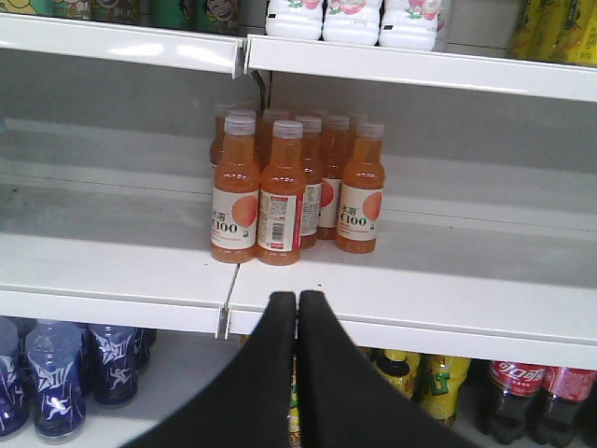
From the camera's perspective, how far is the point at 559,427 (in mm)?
757

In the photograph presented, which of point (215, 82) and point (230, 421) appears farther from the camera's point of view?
point (215, 82)

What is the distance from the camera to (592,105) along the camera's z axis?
790mm

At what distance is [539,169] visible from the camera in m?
0.836

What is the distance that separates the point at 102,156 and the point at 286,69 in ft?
1.754

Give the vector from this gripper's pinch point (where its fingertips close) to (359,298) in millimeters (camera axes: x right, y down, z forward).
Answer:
(81, 84, 469)

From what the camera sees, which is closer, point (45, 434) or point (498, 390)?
point (45, 434)

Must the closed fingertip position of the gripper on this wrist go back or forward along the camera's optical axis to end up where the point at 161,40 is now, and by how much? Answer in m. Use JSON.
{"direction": "forward", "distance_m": 0.312}

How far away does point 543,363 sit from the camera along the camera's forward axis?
55.2 centimetres

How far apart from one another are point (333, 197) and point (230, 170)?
0.625 feet

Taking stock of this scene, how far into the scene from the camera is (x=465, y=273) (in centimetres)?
68.7

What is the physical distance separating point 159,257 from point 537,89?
498mm

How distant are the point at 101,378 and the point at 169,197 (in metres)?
0.324

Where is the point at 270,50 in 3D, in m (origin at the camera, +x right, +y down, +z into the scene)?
(-0.025, -0.149, 0.433)

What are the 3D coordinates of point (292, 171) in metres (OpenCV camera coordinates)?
(-0.005, -0.051, 0.616)

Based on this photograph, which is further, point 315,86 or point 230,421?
point 315,86

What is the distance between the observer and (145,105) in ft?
2.672

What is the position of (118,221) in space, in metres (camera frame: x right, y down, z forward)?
(-0.286, 0.020, 0.743)

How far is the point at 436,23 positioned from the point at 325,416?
0.530m

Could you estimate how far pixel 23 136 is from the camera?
0.837 metres

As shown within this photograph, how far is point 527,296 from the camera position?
2.099ft

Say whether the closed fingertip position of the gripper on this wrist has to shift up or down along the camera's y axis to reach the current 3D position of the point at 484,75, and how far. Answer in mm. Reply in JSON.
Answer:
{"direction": "up", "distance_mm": 156}

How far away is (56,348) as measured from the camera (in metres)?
0.652

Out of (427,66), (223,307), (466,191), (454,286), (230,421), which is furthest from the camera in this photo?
(466,191)

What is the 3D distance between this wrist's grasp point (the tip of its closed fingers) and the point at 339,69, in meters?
0.357

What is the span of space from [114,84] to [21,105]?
0.172 meters

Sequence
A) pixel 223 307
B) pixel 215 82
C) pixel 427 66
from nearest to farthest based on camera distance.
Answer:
pixel 427 66
pixel 223 307
pixel 215 82
